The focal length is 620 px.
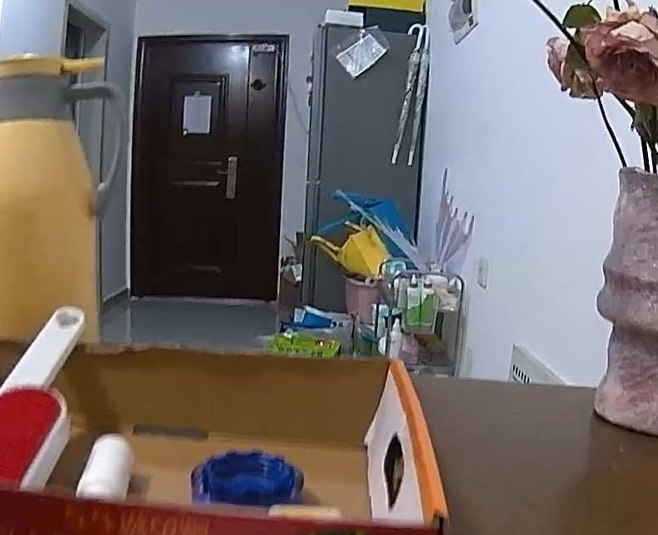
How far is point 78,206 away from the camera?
53.6cm

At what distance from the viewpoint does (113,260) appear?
4.41 meters

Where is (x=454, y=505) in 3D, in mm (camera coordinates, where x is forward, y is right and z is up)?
(369, 82, -148)

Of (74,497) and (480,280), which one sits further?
(480,280)

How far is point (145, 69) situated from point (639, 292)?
15.658 feet

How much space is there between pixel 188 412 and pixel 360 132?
2.77 metres

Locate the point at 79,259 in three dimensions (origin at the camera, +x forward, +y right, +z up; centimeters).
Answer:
(54.5, -22.8, 1.4)

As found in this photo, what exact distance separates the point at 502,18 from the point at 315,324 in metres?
1.72

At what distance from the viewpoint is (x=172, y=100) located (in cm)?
469.3

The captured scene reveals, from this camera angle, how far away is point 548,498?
384mm

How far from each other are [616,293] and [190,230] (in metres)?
4.45

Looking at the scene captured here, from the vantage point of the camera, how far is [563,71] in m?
0.58

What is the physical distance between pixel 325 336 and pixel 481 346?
112.2cm

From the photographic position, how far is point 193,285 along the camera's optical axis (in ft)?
15.89

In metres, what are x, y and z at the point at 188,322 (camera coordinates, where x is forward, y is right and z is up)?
(4.227, -0.968, -0.369)

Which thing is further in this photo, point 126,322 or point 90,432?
point 126,322

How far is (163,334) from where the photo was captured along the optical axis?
3863mm

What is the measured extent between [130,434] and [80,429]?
4.0cm

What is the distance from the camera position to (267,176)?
4754 millimetres

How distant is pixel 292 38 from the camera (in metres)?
4.64

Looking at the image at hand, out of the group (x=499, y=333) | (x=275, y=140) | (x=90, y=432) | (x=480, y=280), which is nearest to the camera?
(x=90, y=432)

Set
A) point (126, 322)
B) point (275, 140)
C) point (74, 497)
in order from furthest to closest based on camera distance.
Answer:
point (275, 140)
point (126, 322)
point (74, 497)
